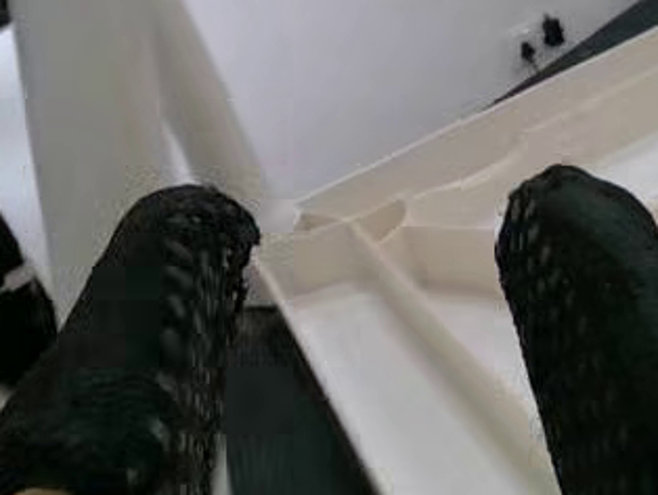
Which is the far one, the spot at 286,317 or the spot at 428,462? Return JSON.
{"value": "spot at 286,317"}
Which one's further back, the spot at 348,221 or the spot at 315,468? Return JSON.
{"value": "spot at 348,221"}
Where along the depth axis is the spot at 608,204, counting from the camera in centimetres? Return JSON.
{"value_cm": 8.6}
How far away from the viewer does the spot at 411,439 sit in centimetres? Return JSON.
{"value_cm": 29.8}
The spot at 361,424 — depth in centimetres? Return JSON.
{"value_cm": 31.1}
